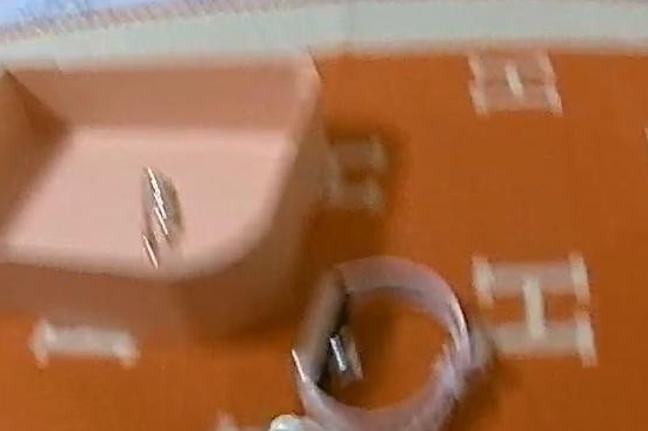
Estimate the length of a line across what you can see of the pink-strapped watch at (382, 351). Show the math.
Actual size ≈ 6.0 cm
Endpoints: (312, 305), (458, 402)
Size in pixels = √((458 - 312)² + (402 - 305)²) = 175 px
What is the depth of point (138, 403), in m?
0.27
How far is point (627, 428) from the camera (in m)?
0.22
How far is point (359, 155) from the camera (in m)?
0.33
